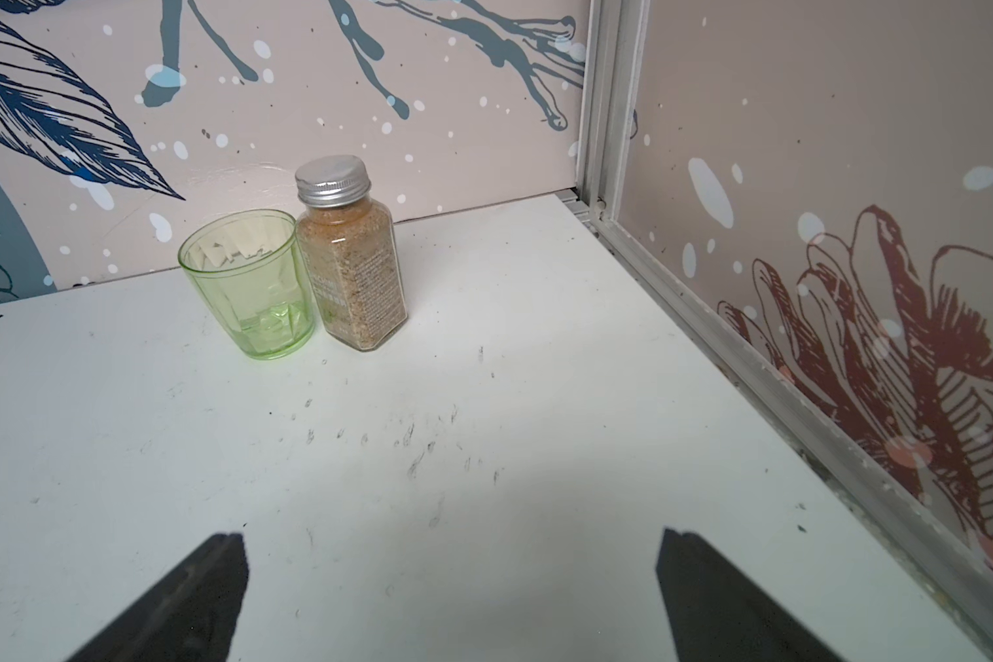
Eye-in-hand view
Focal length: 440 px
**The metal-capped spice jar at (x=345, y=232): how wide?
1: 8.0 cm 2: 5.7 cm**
2

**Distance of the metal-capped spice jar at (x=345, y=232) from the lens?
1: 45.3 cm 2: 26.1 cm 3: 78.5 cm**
2

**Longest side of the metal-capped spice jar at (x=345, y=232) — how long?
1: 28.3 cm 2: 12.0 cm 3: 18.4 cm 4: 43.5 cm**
2

